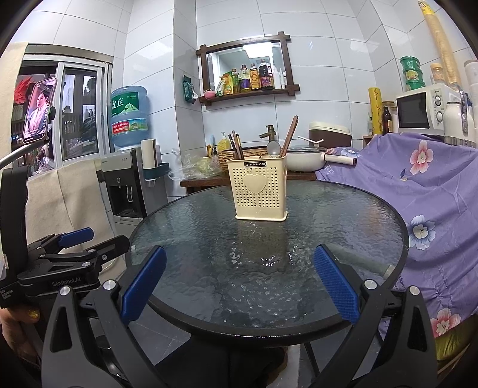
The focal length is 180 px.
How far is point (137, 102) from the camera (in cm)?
90.8
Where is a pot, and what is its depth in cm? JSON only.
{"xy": [302, 159], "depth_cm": 91.1}
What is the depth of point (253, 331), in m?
0.166
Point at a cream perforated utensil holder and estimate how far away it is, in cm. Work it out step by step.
Position in the image: (257, 178)
Edges: (232, 188), (285, 188)
Size in the image = 285 - 232 = 53 px
Physical size: about 13.3 cm
Distance = focal length * physical size / size in the image = 180 * 13.3 / 53 = 45.2 cm
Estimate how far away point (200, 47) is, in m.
1.195
